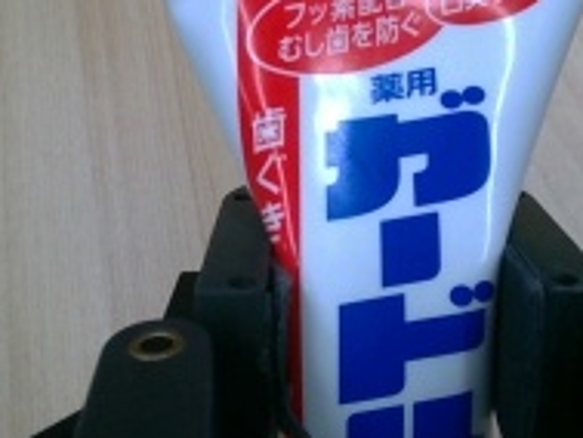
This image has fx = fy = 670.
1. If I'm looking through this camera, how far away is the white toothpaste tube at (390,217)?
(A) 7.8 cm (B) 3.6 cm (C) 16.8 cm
A
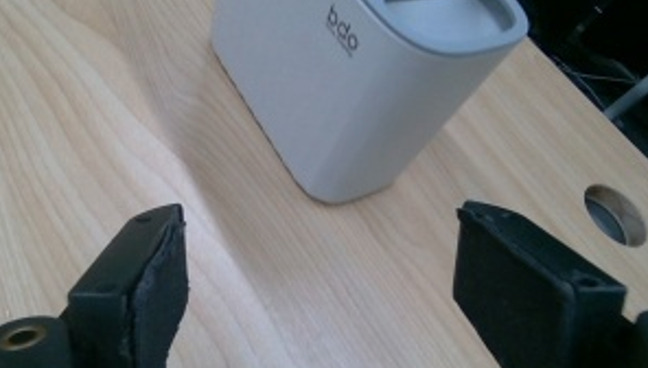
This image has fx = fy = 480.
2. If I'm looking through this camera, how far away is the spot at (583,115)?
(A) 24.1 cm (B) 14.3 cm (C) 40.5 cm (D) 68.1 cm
C
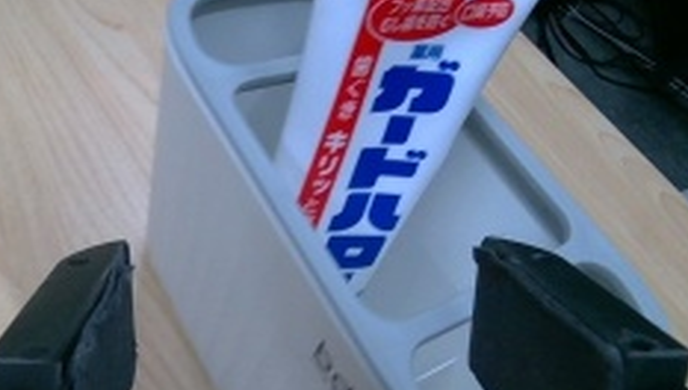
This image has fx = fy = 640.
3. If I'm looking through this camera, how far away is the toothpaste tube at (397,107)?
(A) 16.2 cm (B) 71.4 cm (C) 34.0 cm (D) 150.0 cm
A
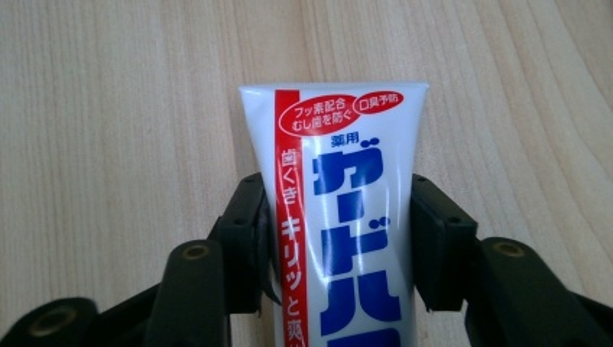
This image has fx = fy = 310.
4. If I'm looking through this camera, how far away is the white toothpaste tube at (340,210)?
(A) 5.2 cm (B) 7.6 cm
B
